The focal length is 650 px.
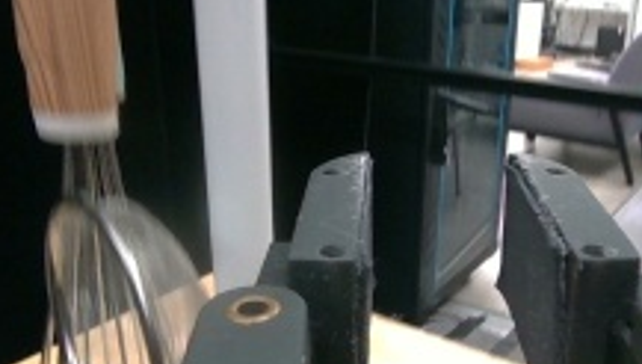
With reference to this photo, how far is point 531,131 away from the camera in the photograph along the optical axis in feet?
10.262

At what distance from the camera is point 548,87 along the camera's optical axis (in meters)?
1.096

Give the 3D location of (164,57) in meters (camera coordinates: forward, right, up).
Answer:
(1.397, -0.322, 0.260)

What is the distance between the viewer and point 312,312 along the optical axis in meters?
0.077

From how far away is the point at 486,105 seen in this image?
74.84 inches

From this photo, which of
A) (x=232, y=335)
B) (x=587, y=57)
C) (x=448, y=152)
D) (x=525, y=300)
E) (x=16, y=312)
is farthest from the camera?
(x=587, y=57)

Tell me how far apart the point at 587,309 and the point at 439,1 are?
1511mm

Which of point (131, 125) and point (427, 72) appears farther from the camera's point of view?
point (131, 125)

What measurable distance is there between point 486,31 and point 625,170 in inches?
61.94

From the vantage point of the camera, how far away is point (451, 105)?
5.383ft

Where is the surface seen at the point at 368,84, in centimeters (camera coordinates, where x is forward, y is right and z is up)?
(149.9, 11.4, 22.7)

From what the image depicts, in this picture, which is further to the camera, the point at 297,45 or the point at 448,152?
the point at 448,152

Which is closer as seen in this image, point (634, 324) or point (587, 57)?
point (634, 324)

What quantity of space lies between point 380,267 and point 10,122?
931 millimetres

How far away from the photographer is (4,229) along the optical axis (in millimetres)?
1256

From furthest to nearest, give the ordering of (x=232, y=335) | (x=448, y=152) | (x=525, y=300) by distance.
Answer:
1. (x=448, y=152)
2. (x=525, y=300)
3. (x=232, y=335)

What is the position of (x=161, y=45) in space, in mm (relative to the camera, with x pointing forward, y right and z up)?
(1388, -325, 283)

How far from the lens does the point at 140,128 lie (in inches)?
55.11

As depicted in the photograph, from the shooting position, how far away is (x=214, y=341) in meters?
0.067

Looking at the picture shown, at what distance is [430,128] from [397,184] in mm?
169

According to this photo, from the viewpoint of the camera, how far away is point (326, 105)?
1.506 metres

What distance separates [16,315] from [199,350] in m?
1.388

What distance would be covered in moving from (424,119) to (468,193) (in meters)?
0.528
